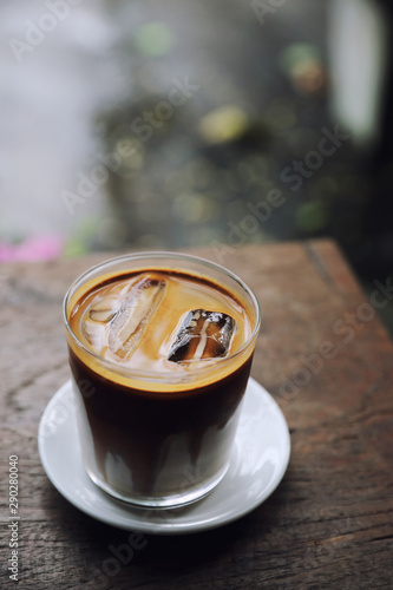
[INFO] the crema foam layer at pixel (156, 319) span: 82 millimetres
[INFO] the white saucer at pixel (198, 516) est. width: 110 millimetres
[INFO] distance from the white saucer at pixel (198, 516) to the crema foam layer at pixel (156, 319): 89 millimetres
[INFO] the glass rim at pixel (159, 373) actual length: 78 millimetres
